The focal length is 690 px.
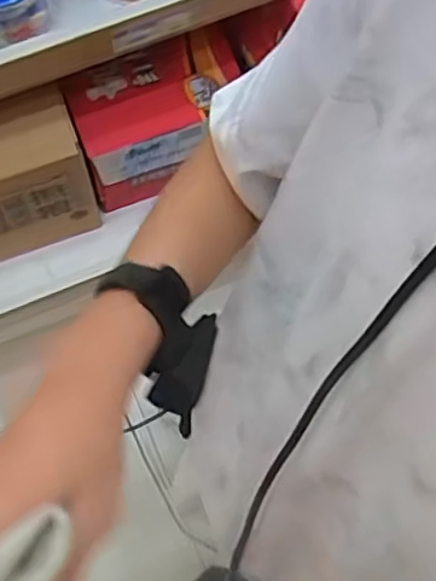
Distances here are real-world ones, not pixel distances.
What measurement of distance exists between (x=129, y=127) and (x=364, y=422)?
77.9cm

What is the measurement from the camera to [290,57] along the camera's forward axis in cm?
38.2

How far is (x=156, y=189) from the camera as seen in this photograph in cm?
119.4

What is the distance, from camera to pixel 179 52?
1.035 m

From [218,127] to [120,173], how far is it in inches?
26.52

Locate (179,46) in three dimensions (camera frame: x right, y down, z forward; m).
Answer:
(-0.059, -0.365, 1.031)

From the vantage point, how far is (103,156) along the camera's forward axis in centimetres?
102.5

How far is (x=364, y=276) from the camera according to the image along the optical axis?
12.86 inches

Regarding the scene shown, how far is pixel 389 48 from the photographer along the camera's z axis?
31.5 centimetres

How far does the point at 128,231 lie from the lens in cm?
120.7

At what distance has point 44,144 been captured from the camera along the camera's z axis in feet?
3.066

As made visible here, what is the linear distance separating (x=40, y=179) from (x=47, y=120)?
0.270 feet

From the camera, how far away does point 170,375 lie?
44.8 centimetres

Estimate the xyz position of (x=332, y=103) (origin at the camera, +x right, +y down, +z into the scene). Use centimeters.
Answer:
(5.8, -9.5, 35.4)

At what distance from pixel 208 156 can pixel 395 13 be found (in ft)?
0.642

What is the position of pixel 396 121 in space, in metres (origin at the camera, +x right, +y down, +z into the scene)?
(0.080, -0.076, 0.315)
